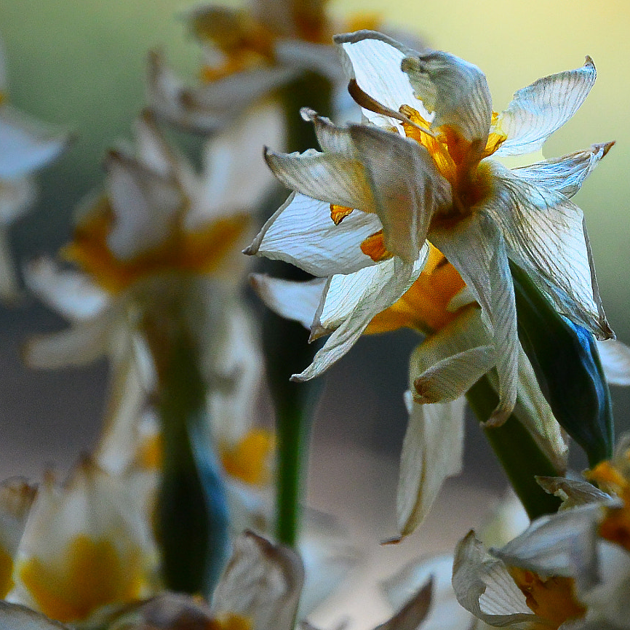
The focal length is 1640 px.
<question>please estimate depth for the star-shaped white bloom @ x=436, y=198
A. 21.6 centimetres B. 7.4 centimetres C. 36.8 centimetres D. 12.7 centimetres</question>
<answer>A.</answer>
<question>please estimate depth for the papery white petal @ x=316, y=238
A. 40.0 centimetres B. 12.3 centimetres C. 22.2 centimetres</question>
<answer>C.</answer>
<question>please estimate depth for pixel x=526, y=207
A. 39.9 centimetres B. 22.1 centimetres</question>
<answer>B.</answer>
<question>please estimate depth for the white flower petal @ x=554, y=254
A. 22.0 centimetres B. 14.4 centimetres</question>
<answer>A.</answer>
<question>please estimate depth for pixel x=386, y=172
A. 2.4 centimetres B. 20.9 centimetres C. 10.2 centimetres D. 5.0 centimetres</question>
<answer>B.</answer>
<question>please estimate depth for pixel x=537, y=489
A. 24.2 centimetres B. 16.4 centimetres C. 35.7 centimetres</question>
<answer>A.</answer>
